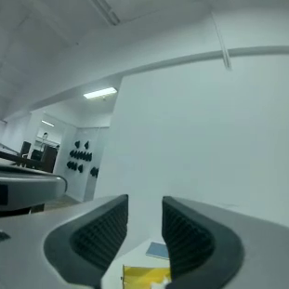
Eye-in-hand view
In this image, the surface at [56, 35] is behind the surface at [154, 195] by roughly 1.42 meters.
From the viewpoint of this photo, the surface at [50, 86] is 2.33 meters away.
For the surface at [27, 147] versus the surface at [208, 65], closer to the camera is the surface at [208, 65].
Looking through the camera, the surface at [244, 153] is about 0.70 meters away.
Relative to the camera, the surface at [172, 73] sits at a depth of 1.09 meters.
